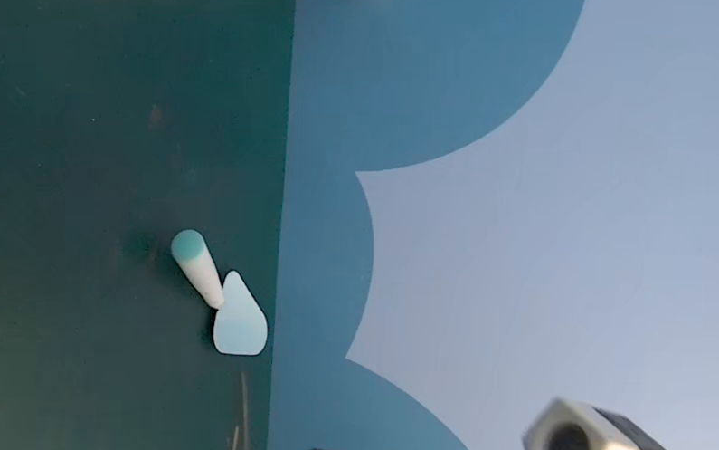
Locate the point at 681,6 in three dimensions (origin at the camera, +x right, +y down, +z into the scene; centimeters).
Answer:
(32.1, -20.5, 71.9)

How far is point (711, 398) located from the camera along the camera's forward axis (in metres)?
0.69

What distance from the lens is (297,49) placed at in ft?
2.54

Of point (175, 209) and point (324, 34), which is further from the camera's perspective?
point (324, 34)

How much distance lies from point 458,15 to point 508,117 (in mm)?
125

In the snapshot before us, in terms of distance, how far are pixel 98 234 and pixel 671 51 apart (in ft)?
2.04

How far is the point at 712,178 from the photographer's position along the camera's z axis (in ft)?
2.30

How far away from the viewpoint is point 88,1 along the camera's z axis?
347 mm

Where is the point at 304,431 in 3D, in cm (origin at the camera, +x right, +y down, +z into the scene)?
(-7.3, 24.1, 73.6)

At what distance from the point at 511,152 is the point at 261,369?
36.1 centimetres

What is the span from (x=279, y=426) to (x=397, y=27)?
473 millimetres

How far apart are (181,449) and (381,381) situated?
30.3cm

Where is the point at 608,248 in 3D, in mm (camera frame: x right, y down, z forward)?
(257, 29, 712)

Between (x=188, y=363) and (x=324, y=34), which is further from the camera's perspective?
(x=324, y=34)

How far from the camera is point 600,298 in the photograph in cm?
70.8

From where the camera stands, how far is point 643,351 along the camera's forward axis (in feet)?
2.29

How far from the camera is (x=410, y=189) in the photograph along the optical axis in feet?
2.44

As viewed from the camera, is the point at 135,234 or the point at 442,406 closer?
the point at 135,234

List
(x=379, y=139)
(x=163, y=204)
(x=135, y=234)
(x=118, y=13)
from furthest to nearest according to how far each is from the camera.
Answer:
(x=379, y=139), (x=163, y=204), (x=135, y=234), (x=118, y=13)

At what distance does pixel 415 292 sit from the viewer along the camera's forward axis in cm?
73.5

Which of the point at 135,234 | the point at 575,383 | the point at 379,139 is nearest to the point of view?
the point at 135,234

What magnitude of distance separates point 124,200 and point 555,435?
0.28m

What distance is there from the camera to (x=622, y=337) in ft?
2.30
